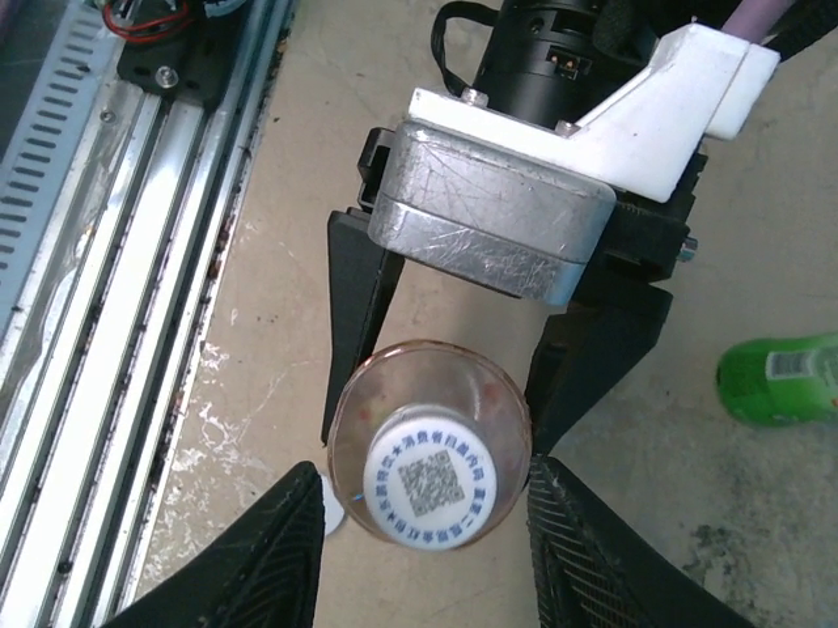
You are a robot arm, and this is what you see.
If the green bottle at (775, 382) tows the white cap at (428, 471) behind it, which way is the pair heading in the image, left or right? Right
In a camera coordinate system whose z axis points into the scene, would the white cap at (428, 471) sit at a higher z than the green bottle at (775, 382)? No
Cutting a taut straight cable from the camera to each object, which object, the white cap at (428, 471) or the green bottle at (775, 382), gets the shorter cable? The white cap
